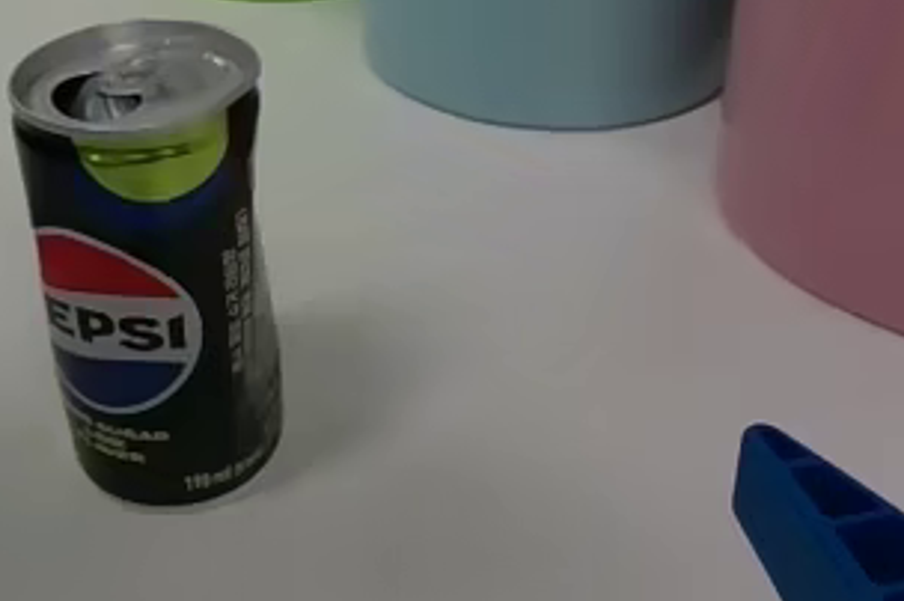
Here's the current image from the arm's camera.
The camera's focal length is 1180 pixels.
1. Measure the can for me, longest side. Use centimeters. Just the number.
11.0
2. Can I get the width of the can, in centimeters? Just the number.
4.7
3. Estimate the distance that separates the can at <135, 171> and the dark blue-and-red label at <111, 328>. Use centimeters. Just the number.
4.0
